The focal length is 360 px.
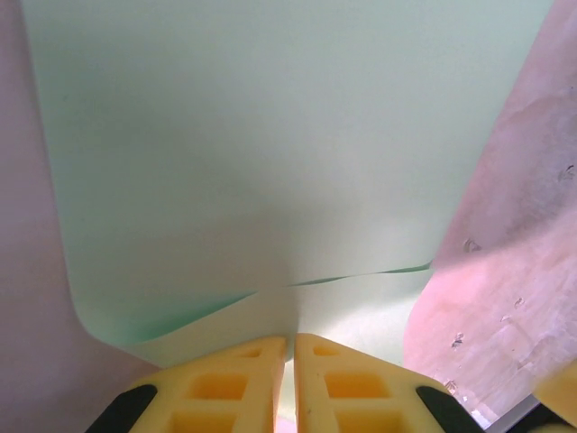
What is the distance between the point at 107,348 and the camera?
2.59 inches

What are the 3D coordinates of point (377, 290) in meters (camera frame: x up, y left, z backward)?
(-0.021, -0.027, -0.102)

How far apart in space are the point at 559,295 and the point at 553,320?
3.0cm

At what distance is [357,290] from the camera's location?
0.10 m

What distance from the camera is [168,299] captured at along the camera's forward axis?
2.64 inches

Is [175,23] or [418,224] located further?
[418,224]

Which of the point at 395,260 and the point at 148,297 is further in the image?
the point at 395,260

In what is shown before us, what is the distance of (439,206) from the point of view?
100 mm

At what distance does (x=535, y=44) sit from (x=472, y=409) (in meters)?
0.22

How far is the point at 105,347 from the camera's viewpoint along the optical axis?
65mm

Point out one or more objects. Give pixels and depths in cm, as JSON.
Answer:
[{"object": "light green paper", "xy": [270, 135], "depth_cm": 6.3}]

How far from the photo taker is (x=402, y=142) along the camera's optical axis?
8.0 centimetres

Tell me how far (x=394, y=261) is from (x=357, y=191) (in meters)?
0.03

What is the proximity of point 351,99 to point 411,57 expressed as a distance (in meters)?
0.02

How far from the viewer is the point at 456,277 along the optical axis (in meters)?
0.13

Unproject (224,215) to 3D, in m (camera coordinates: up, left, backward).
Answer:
(0.001, 0.011, -0.065)

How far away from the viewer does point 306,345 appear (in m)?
0.08

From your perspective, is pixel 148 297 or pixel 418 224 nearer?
pixel 148 297
